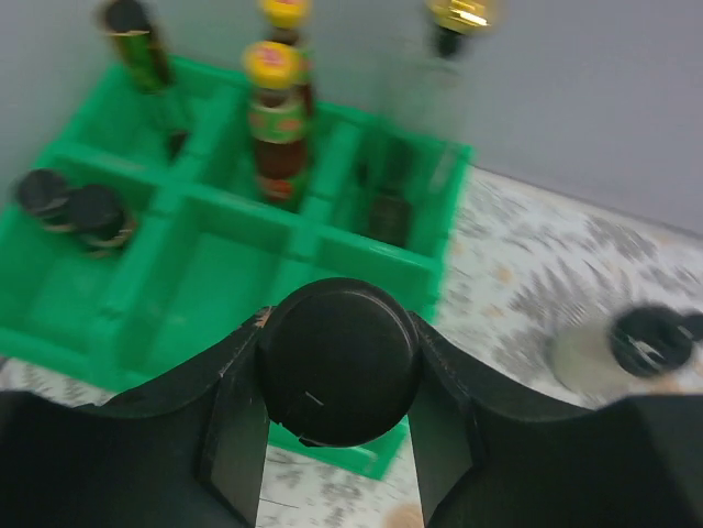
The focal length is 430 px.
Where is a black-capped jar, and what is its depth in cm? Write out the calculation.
Pixel: (42, 191)
Edge pixels: (40, 168), (46, 229)
Apparent size = √((46 - 40)² + (229 - 168)²) = 61 px
True size ≈ 4.6 cm
Distance = focal length × true size / apparent size = 430 × 4.6 / 61 = 32.4 cm
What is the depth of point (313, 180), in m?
0.390
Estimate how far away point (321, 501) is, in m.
0.362
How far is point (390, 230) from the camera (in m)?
0.426
